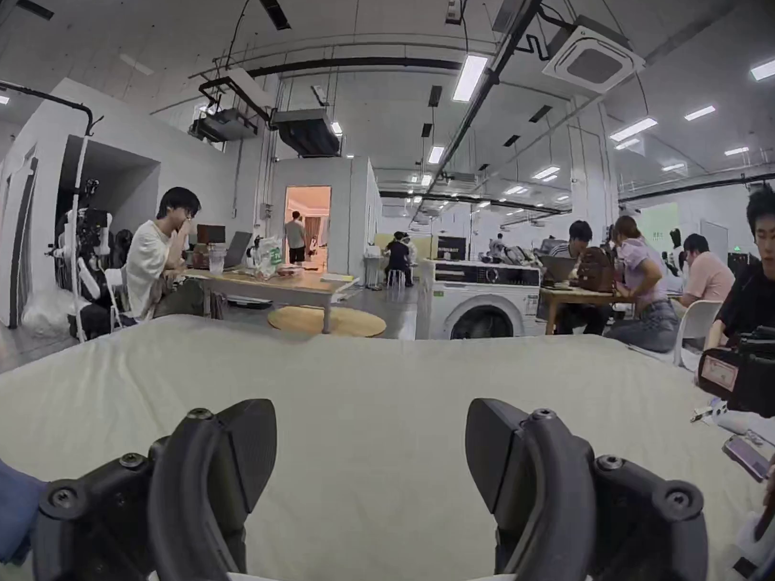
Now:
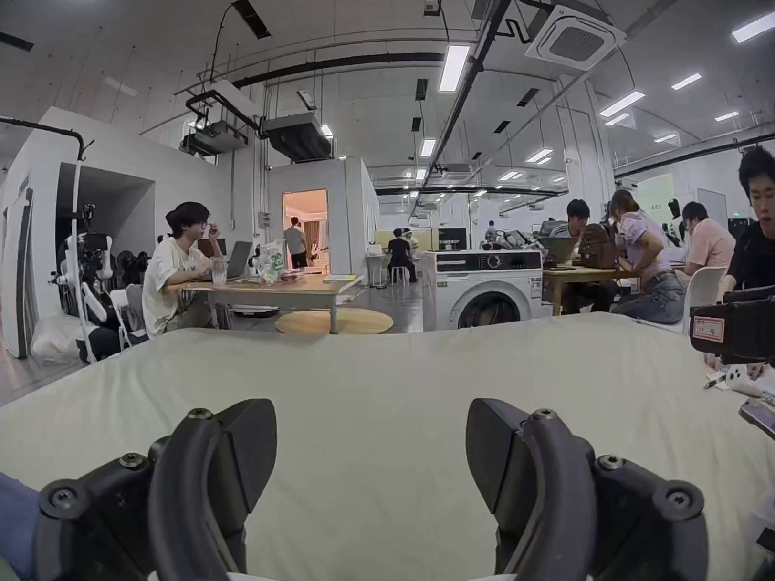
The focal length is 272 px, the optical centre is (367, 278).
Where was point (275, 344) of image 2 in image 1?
[267, 339]
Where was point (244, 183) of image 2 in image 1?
[249, 173]
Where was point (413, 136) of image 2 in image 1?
[422, 141]
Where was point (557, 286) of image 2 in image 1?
[553, 305]
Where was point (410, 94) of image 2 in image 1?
[423, 100]
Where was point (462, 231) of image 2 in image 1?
[462, 240]
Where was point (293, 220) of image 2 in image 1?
[294, 214]
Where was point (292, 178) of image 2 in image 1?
[298, 172]
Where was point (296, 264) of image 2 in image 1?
[293, 258]
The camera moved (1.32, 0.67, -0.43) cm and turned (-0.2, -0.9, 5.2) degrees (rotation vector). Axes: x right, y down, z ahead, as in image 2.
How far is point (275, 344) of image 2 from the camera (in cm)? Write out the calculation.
Same point in image 1: (267, 339)
Lens distortion: small
Corrected for the turn = (267, 339) rotated by (0.2, 0.9, -5.2) degrees = (278, 346)
Parallax in x = 278 − 275 = 3 px, too small to triangulate
Depth by eye ≈ 87.7 cm
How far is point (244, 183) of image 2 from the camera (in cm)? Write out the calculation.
Same point in image 1: (249, 173)
Lens distortion: too large to triangulate
Depth by eye ≈ 555.6 cm
